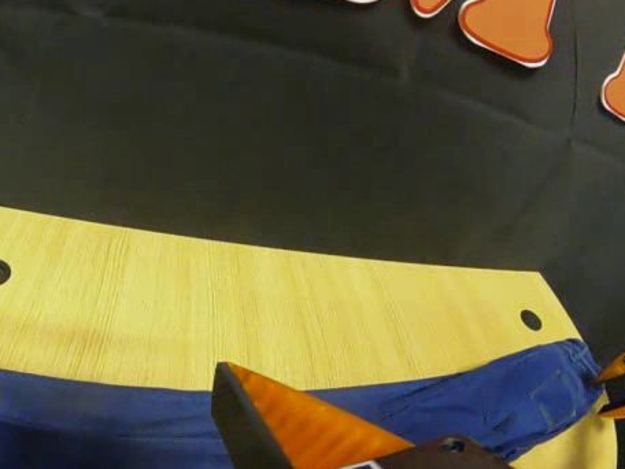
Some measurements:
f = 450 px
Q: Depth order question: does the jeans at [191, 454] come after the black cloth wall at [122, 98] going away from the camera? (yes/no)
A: no
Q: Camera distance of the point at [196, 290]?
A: 55.0 cm
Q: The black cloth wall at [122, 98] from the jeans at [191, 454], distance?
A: 42.0 cm
